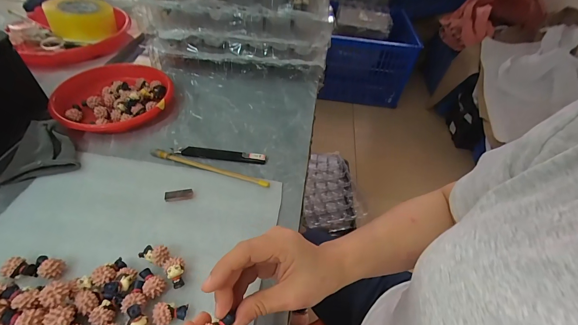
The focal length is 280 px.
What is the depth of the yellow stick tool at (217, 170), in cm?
39.5
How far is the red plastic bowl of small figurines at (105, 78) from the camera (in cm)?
47.7
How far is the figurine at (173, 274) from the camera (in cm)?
29.0
